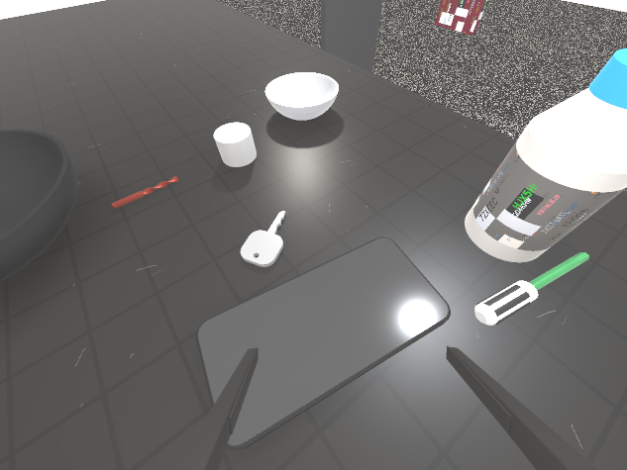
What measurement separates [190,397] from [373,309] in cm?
11.2

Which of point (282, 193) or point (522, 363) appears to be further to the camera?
point (282, 193)

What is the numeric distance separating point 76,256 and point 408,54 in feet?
8.703

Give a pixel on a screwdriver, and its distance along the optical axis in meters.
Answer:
(521, 293), 0.153 meters

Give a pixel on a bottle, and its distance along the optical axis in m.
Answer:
[559,169], 0.127 m

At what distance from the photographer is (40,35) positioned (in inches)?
19.91

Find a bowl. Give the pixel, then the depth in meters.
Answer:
(302,94), 0.317 meters

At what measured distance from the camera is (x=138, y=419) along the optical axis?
0.442ft

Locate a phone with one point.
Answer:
(318,333)

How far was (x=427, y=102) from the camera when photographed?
31.2cm

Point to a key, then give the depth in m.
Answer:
(263,244), 0.192 m

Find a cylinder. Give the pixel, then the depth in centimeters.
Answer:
[236, 144], 23.3 centimeters

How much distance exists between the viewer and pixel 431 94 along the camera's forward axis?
1.750 m

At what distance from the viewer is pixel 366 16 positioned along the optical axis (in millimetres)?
1421

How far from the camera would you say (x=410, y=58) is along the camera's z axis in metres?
2.101

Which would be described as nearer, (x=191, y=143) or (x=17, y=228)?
(x=17, y=228)

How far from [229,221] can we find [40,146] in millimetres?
172

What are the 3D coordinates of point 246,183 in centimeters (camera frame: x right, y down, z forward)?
(-6.2, -4.7, 23.7)

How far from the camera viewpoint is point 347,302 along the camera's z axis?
15.9cm

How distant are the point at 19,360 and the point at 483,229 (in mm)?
302

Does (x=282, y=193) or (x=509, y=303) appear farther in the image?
(x=282, y=193)

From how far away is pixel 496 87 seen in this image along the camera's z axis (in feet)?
5.834

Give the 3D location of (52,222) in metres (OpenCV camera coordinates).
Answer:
(-0.173, -0.009, 0.173)
